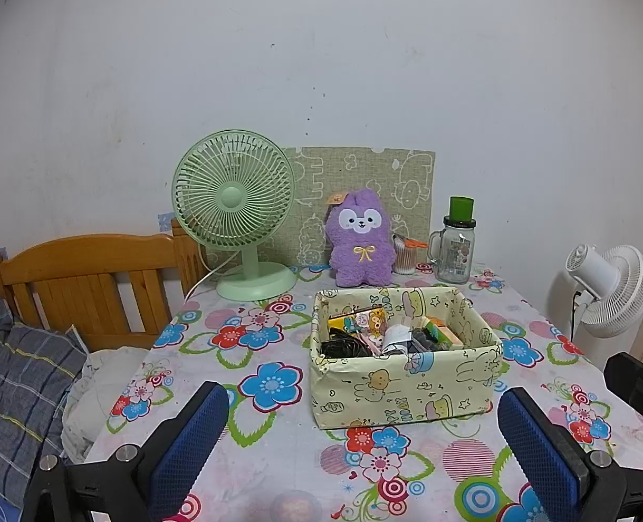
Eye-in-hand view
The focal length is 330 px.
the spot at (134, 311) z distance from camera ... 0.824 metres
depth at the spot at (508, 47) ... 0.606 metres
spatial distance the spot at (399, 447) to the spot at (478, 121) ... 0.741 metres
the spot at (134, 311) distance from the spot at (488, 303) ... 0.910 metres
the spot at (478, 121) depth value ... 0.686 metres
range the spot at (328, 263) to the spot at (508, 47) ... 0.757 metres
